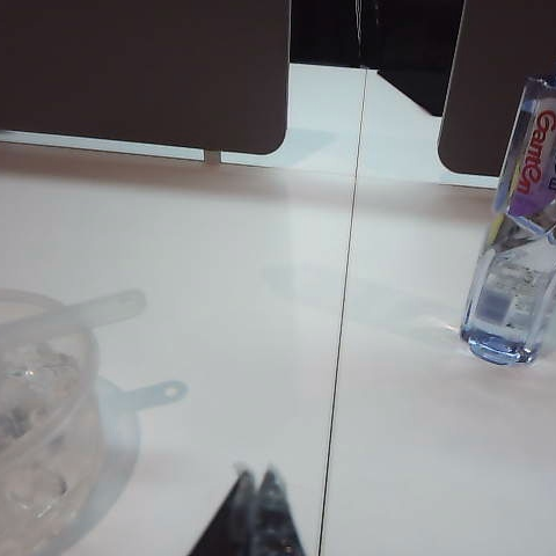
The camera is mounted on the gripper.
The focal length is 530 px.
Question: How far should the end effector advance along its axis to be level with the plastic tub near 0,418? Reply in plain English.
Answer: In the pointing direction, the distance still to close between the jaws and the plastic tub near 0,418 is 5.8 inches.

Question: Which way to the plastic tub near 0,418 from the tool tip, left or right? Reply in plain English.
Answer: To grasp the plastic tub near 0,418, the jaws have to slide left.

